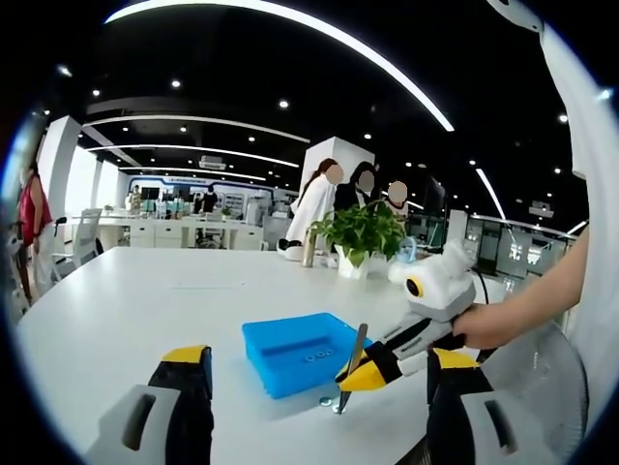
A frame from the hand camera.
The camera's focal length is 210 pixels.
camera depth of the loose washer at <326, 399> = 0.22 m
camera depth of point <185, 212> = 4.02 m
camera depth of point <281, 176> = 4.94 m
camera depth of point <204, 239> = 4.06 m
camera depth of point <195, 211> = 4.16 m
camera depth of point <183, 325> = 0.32 m
